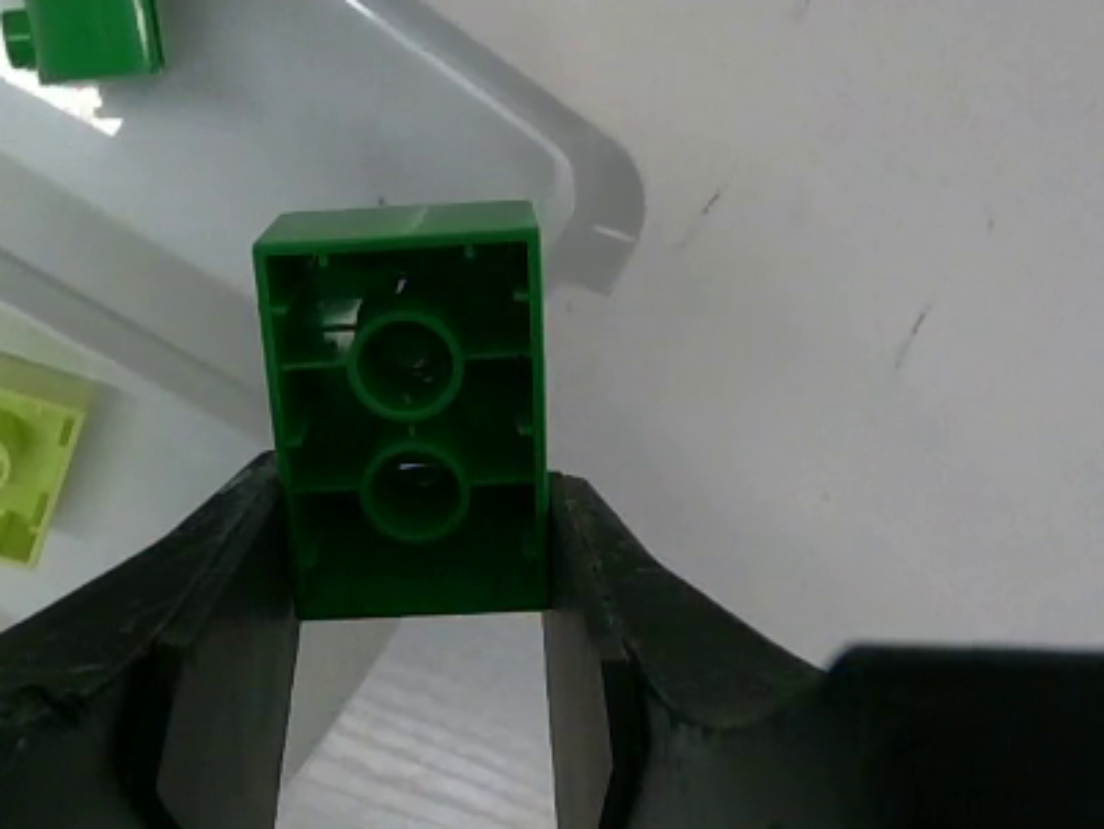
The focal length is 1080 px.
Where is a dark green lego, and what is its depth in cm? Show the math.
Pixel: (402, 319)
Endpoints: (395, 210), (416, 613)
Apparent span = √((416 − 395)² + (613 − 210)²) = 404 px
Real span ≈ 5.0 cm
Distance from the camera = focal length × real span / apparent span = 1080 × 5.0 / 404 = 13.4 cm
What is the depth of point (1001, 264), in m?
0.260
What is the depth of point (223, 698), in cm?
9.8
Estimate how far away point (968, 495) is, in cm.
27.4
